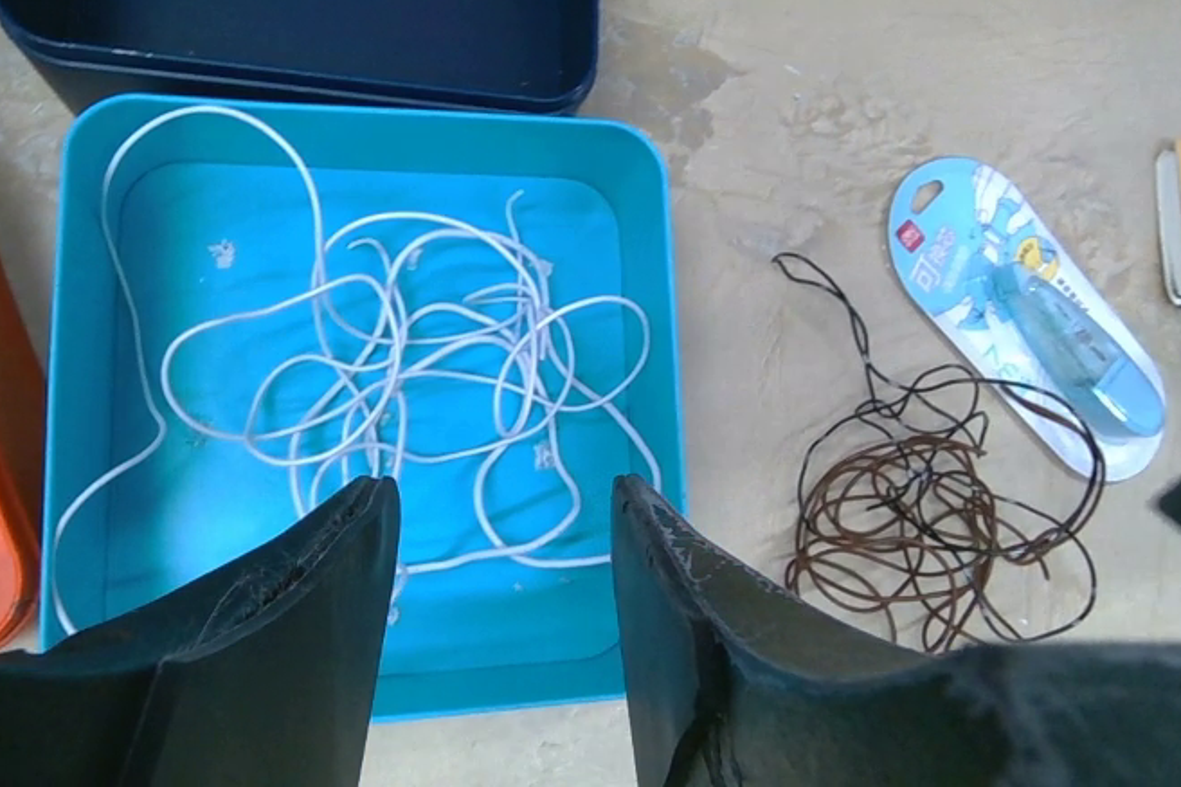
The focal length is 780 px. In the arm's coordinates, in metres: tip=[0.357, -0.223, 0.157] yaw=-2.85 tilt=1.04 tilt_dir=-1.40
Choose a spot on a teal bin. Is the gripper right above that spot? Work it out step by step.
Teal bin: pixel (501, 634)
Going straight down, the gripper lands at: (439, 503)
Error right in the image ≈ 0.024 m
Error up in the image ≈ -0.047 m
Image right, in the arm's axes = (cos(yaw), sin(yaw)) = (cos(-2.85), sin(-2.85)) = (-0.958, -0.287)
Image up, in the arm's axes = (-sin(yaw), cos(yaw)) = (0.287, -0.958)
Move = error right * image right + error up * image up = 0.024 * (-0.958, -0.287) + (-0.047) * (0.287, -0.958) = (-0.036, 0.038) m
New position = tip + move = (0.357, -0.223) + (-0.036, 0.038) = (0.321, -0.185) m
Length of the move = sqrt((-0.036)^2 + 0.038^2) = 0.052 m
Lined up (within 0.02 m)? 0.052 >= 0.02, so no
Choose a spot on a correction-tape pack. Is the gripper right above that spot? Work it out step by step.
Correction-tape pack: pixel (989, 274)
Going straight down, the gripper lands at: (439, 503)
Error right in the image ≈ 0.242 m
Error up in the image ≈ 0.104 m
Image right, in the arm's axes = (cos(yaw), sin(yaw)) = (cos(-2.85), sin(-2.85)) = (-0.958, -0.287)
Image up, in the arm's axes = (-sin(yaw), cos(yaw)) = (0.287, -0.958)
Move = error right * image right + error up * image up = 0.242 * (-0.958, -0.287) + 0.104 * (0.287, -0.958) = (-0.202, -0.169) m
New position = tip + move = (0.357, -0.223) + (-0.202, -0.169) = (0.155, -0.392) m
Length of the move = sqrt((-0.202)^2 + (-0.169)^2) = 0.263 m
Lined up (within 0.02 m)? 0.263 >= 0.02, so no
